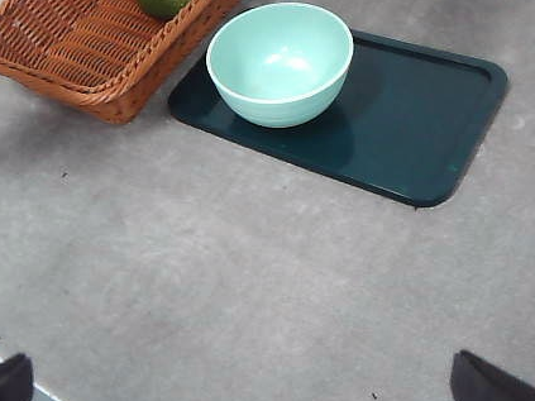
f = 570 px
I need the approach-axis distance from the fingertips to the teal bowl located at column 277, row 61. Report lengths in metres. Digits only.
0.431
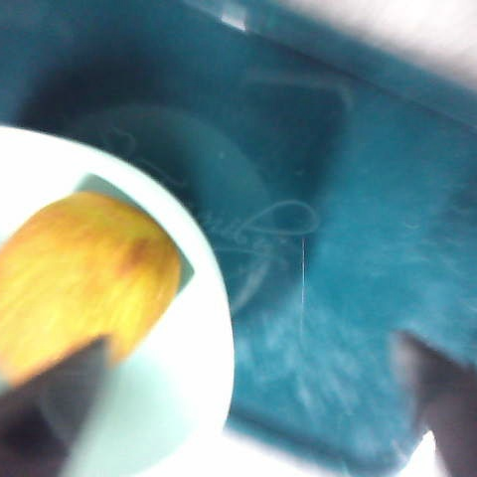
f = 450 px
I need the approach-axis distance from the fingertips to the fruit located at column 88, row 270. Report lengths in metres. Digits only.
0.006
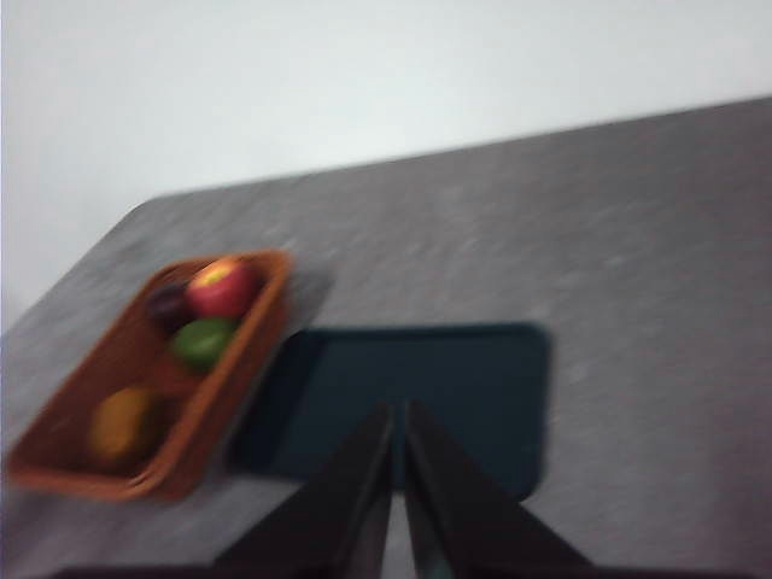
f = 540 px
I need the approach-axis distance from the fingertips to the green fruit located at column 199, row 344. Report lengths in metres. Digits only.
0.359
